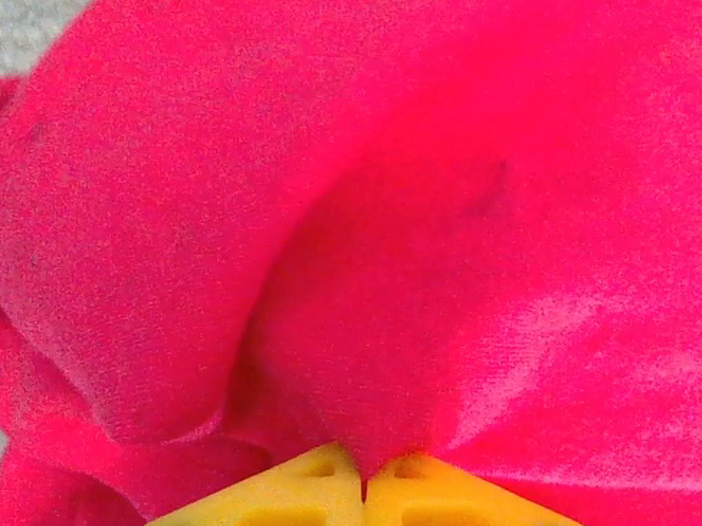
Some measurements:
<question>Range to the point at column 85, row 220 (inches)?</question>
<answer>Approximately 5.0 in.</answer>
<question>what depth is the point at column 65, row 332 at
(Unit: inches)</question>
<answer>Approximately 4.8 in.</answer>
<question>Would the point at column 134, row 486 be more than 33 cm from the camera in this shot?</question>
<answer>No.</answer>
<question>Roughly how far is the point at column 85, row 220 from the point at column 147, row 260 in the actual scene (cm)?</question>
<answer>Approximately 2.0 cm.</answer>
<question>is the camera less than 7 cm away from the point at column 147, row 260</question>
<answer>No.</answer>
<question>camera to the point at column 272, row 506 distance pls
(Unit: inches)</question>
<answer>Approximately 2.8 in.</answer>
